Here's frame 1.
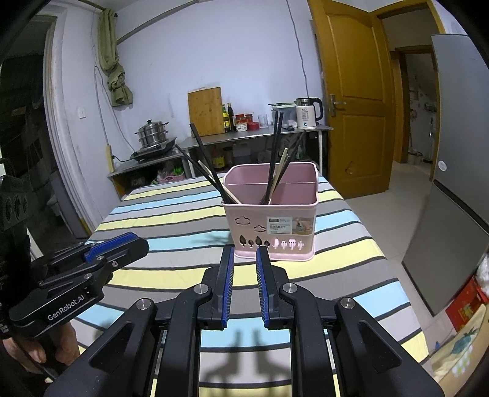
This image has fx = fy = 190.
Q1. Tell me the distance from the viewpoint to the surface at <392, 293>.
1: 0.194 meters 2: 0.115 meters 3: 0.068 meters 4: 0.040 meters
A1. 1

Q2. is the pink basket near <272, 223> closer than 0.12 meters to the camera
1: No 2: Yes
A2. 1

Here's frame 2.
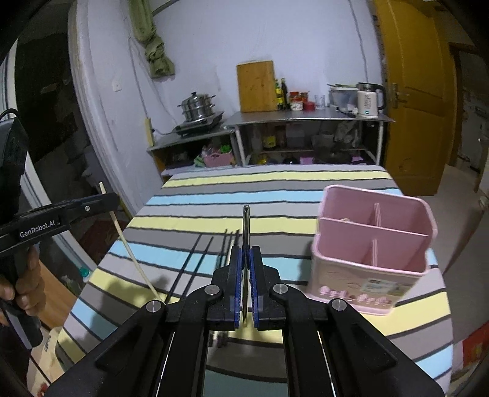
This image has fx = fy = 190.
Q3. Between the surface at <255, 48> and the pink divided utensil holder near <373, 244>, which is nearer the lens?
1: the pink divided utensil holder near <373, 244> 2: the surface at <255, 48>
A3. 1

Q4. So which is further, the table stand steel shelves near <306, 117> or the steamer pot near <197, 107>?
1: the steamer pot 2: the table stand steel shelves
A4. 1

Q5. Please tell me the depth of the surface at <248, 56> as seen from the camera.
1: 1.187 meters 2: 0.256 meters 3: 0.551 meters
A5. 1

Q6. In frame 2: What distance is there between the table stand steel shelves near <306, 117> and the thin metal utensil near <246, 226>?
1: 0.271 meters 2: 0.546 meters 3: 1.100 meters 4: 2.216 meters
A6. 3

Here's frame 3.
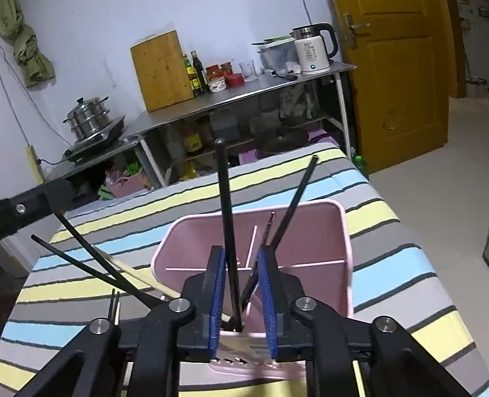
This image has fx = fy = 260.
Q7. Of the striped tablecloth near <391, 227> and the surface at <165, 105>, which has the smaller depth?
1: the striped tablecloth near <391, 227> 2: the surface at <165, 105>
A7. 1

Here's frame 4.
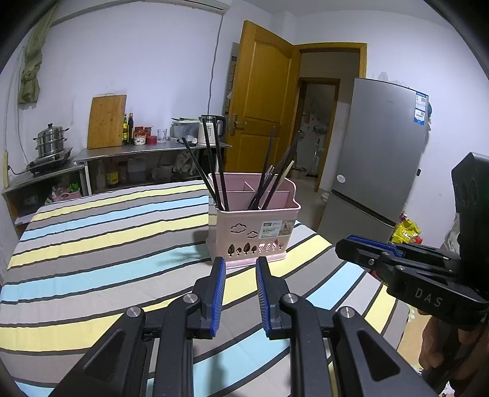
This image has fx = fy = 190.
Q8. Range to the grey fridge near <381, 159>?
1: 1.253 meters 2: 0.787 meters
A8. 2

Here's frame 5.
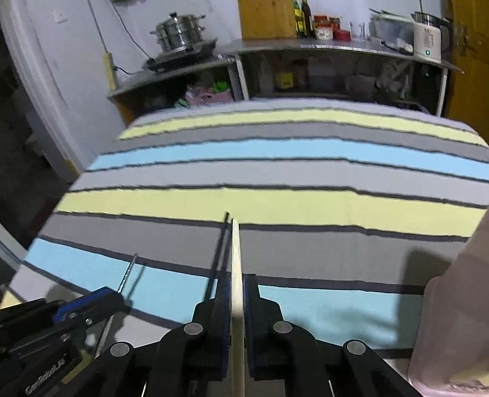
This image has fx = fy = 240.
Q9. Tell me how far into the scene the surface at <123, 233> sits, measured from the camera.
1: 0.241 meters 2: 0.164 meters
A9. 1

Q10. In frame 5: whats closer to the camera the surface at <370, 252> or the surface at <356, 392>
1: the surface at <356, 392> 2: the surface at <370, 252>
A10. 1

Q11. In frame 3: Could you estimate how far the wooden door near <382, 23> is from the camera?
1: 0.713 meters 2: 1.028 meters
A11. 2

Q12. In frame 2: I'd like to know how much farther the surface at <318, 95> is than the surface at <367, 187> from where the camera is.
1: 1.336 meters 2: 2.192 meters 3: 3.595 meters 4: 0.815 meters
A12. 4

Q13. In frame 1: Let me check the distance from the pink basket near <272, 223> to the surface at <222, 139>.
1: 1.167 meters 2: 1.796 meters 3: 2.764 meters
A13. 1

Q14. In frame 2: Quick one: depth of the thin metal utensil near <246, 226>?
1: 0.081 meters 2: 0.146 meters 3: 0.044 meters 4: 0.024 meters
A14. 2

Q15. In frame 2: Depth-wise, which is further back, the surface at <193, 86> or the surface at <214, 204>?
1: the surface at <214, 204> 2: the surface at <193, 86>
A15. 2

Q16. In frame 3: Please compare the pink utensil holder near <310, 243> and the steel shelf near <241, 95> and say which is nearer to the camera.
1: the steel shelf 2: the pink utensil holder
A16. 2

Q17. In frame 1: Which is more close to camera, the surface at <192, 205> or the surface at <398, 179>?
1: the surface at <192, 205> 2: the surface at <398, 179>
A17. 1

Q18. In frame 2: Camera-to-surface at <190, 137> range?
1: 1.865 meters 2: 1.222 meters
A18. 2

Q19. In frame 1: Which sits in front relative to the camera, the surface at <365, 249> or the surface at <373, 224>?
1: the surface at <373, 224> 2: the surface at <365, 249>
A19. 2

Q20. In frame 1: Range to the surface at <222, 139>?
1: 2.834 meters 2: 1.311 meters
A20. 2

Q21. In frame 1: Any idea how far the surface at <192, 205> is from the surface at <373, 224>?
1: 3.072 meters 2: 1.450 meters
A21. 2

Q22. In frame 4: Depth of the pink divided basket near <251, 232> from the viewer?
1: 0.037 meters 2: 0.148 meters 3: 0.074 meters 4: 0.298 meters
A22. 4

